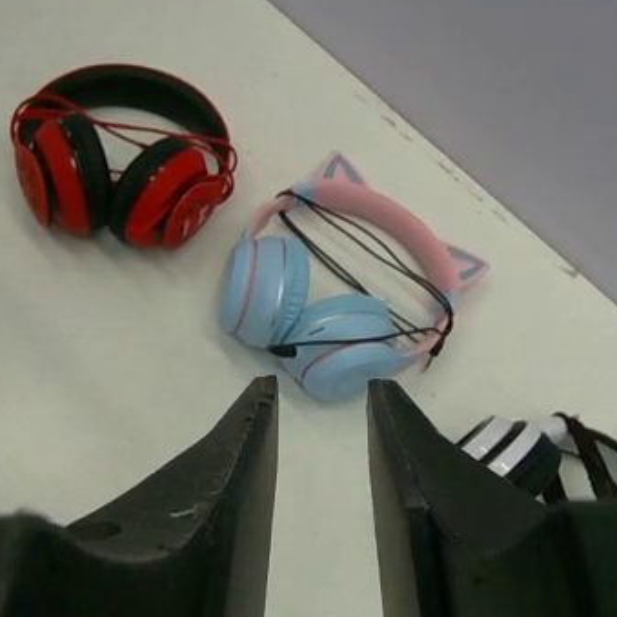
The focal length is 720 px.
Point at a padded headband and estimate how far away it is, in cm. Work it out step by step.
Location: (106, 86)
Endpoints: (61, 74), (217, 111)
Span in the image = √((217 - 61)² + (111 - 74)²) = 160 px
Physical span ≈ 13.0 cm
Depth = focal length · physical span / span in the image = 720 · 13.0 / 160 = 58.5 cm
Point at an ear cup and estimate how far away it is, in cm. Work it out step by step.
Location: (268, 270)
Endpoints: (257, 347), (271, 237)
Span in the image = √((271 - 257)² + (347 - 237)²) = 111 px
Physical span ≈ 7.9 cm
Depth = focal length · physical span / span in the image = 720 · 7.9 / 111 = 51.2 cm
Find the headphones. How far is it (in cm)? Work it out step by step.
Location: (166, 195)
Endpoints: (11, 135), (233, 172)
Span in the image = √((233 - 11)² + (172 - 135)²) = 225 px
Physical span ≈ 16.6 cm
Depth = focal length · physical span / span in the image = 720 · 16.6 / 225 = 53.1 cm
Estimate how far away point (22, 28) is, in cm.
65.2
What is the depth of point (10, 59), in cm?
62.9
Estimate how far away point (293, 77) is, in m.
0.715
